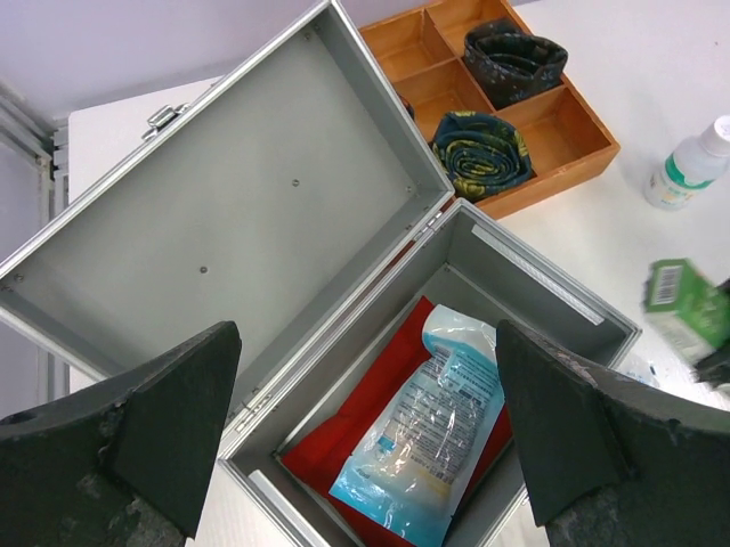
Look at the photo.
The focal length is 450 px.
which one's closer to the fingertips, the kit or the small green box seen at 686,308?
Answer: the small green box
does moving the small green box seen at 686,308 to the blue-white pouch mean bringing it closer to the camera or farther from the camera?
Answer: farther
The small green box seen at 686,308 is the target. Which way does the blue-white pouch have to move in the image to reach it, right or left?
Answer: right
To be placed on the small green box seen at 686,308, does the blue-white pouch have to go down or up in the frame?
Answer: up
